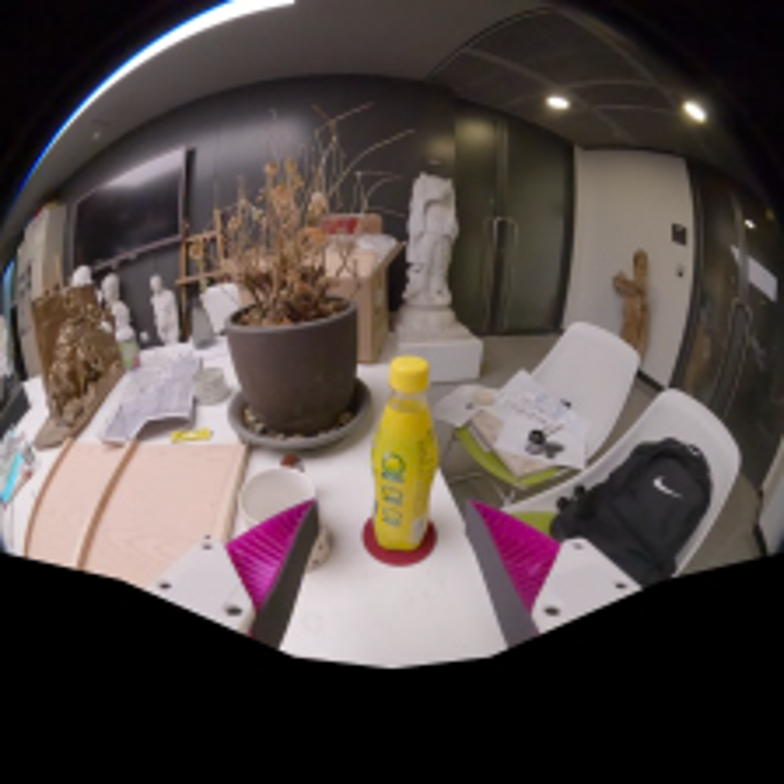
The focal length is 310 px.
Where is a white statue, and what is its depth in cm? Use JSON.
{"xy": [166, 320], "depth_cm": 192.1}
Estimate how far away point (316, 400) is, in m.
0.464
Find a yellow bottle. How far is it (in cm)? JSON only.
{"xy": [404, 446], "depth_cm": 24.3}
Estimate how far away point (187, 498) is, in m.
0.359
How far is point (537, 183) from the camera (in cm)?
252.5
